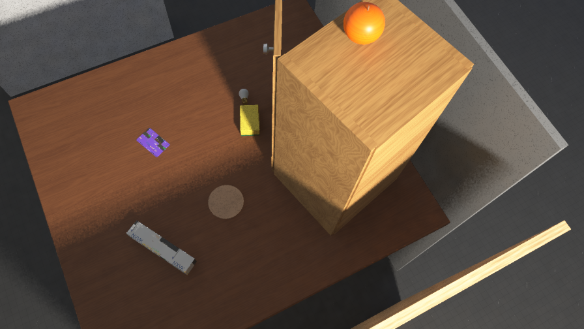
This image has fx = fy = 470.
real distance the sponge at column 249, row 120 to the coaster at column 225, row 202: 0.25 metres
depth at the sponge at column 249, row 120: 1.39 metres
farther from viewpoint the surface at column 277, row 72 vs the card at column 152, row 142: the card at column 152, row 142
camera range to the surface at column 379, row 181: 1.14 metres
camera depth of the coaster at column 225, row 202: 1.32 metres
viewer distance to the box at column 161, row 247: 1.23 metres
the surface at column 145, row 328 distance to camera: 1.18 metres
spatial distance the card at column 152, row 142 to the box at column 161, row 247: 0.33 metres
